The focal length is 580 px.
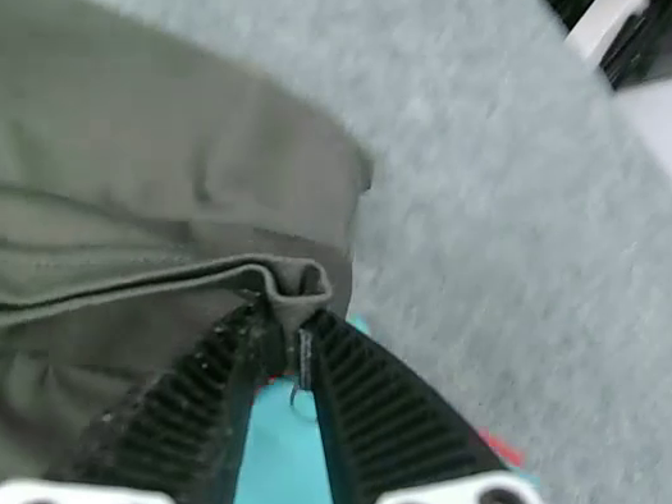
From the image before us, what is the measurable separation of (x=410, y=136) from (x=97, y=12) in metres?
0.168

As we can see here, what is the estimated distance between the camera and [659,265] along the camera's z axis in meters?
0.395

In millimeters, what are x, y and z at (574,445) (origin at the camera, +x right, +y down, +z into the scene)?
(150, 122, 374)

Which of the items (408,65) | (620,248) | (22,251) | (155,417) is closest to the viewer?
(155,417)

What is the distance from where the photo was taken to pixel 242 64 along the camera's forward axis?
0.286 metres

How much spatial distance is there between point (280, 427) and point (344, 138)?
14.2 cm

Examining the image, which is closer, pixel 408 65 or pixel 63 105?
pixel 63 105

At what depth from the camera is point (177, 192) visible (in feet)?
0.809

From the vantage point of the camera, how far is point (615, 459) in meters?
0.387

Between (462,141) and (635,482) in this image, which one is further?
(635,482)

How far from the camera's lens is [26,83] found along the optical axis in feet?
0.770

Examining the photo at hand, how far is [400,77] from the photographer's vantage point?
1.052 feet

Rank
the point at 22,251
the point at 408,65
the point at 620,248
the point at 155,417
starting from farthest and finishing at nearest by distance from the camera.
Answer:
the point at 620,248 → the point at 408,65 → the point at 22,251 → the point at 155,417

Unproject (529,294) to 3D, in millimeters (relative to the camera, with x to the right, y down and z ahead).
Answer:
(118, 26, 357)

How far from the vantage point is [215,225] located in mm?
249

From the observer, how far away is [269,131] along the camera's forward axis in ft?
0.884

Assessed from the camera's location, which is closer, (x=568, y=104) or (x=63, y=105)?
(x=63, y=105)

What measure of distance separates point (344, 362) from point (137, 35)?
209mm

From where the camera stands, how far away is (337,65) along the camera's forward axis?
307 millimetres

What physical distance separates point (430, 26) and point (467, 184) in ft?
0.303

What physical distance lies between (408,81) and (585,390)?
0.224 metres

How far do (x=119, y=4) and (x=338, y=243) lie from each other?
0.150 m

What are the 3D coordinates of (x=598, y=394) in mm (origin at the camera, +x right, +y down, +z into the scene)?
(168, 91, 380)
